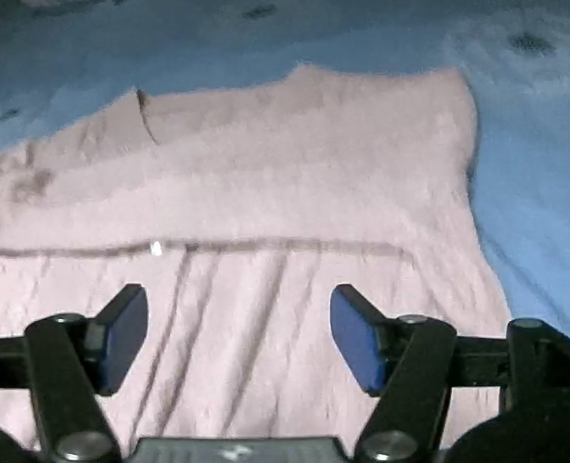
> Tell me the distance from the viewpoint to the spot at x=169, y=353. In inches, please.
Looks like 10.5 inches.
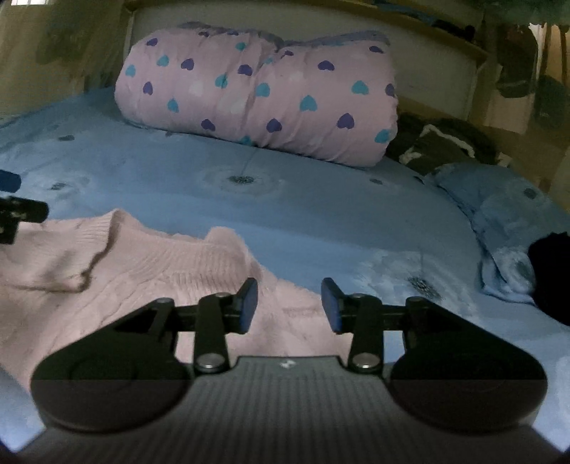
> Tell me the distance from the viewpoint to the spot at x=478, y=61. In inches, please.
Looks like 34.2 inches.
